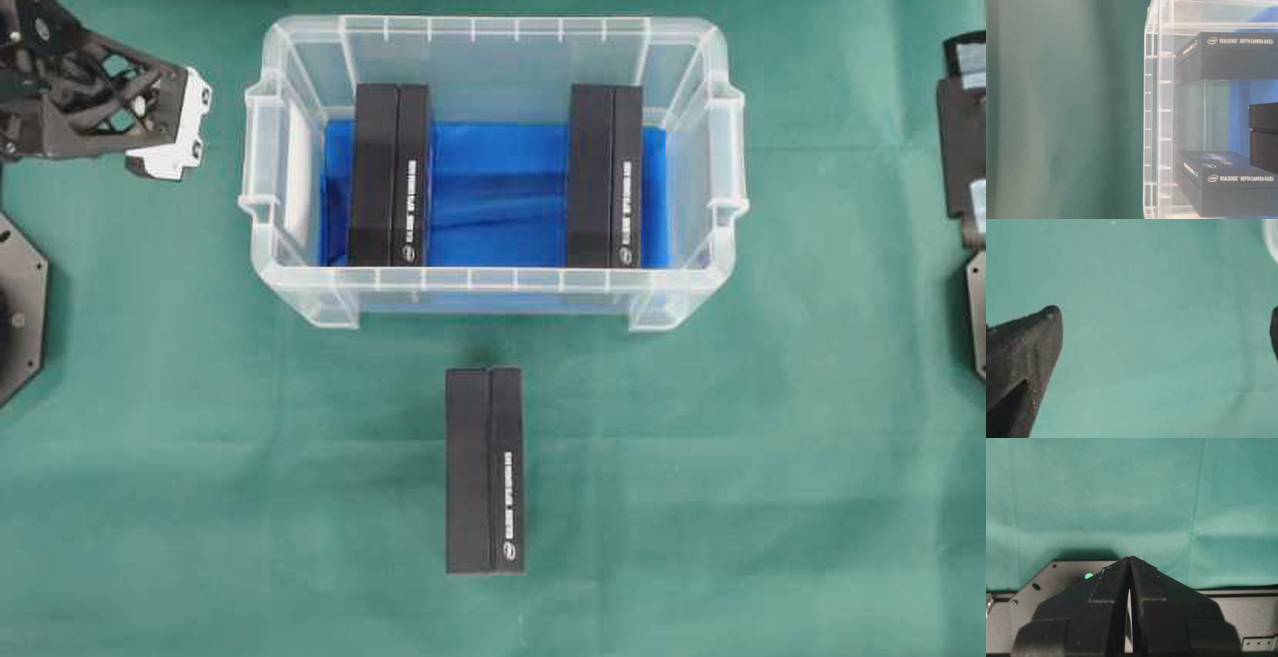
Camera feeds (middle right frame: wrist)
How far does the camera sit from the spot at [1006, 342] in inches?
5.2 inches

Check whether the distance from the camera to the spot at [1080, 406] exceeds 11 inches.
yes

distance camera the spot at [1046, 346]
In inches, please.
6.2 inches

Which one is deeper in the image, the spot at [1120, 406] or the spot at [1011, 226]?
the spot at [1120, 406]

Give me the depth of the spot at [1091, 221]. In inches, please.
13.4 inches

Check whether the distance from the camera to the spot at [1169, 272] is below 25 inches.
yes

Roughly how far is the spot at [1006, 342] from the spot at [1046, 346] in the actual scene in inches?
1.0 inches

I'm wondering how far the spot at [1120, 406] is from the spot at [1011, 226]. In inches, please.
5.3 inches

